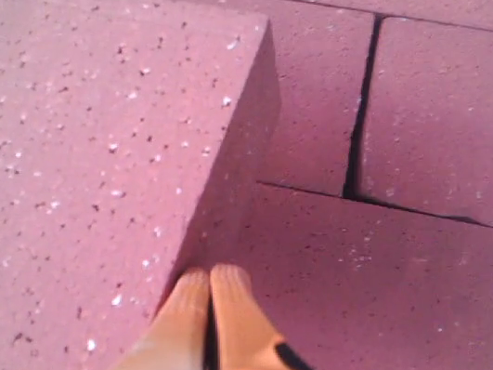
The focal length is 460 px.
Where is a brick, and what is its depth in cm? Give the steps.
Pixel: (436, 147)
Edges: (433, 213), (459, 28)
Apparent size = √((459 − 433)² + (213 − 28)²) = 187 px
Physical size ≈ 11.2 cm
Distance = focal length × physical size ÷ apparent size = 460 × 11.2 ÷ 187 = 27.6 cm
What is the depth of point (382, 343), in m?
0.275
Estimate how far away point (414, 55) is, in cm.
28.0
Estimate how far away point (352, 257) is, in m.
0.278
